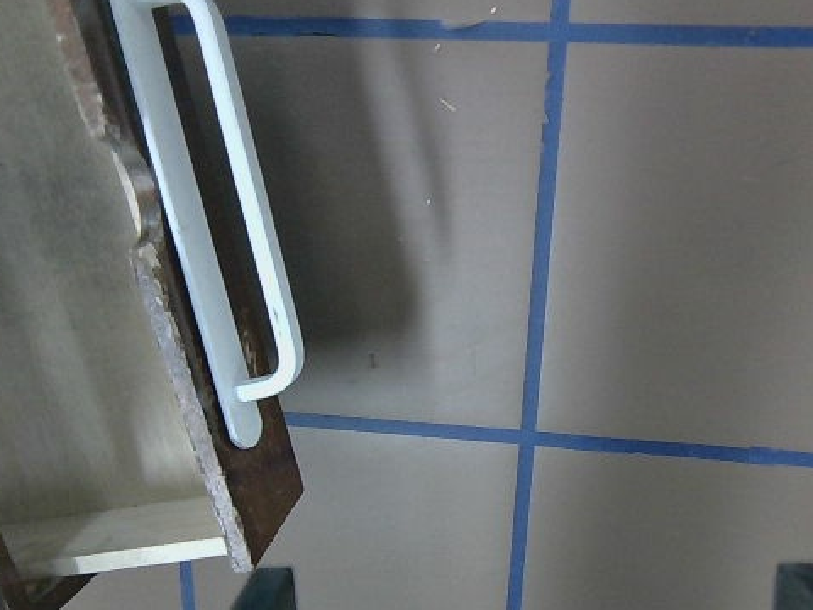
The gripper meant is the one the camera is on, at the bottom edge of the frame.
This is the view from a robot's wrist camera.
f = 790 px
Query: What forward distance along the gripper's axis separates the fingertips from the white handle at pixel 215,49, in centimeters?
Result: 16.5cm forward.
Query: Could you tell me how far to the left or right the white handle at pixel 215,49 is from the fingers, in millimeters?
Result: From here, 112mm to the left.
